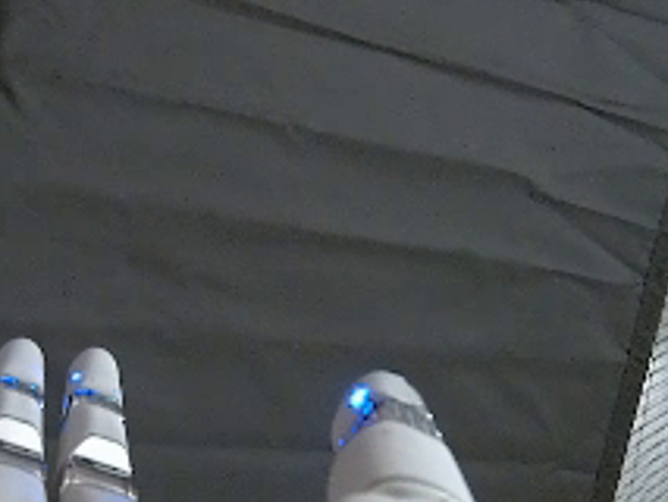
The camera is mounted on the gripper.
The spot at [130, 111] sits 60.9 cm from the camera.
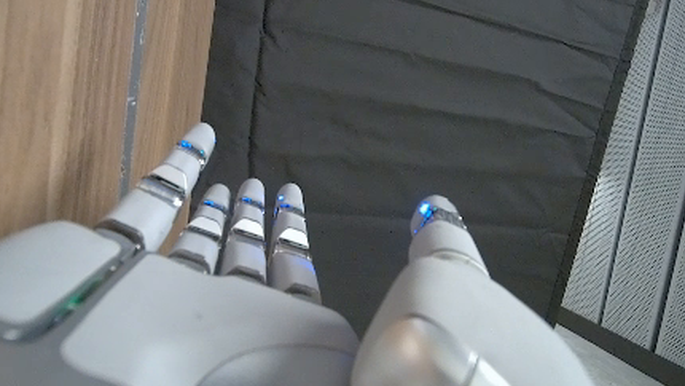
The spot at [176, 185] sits 11.5 cm from the camera.
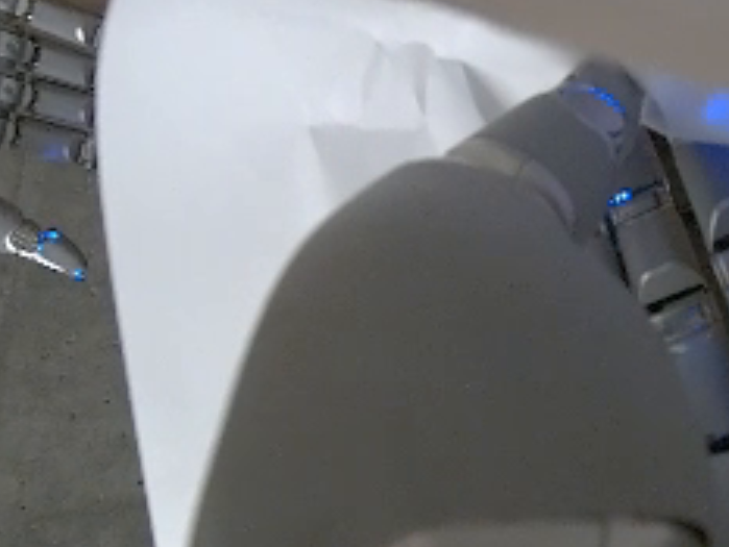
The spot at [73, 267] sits 41.3 cm from the camera.
